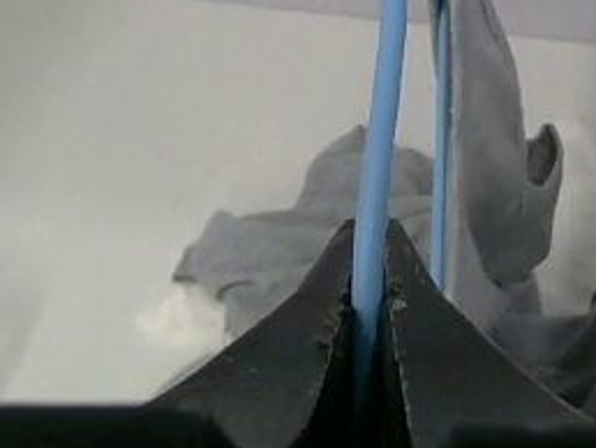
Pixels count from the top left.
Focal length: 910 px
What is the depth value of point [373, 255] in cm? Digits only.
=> 12.5
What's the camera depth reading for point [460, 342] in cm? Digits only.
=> 9.9
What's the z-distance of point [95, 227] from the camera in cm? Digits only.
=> 71.2
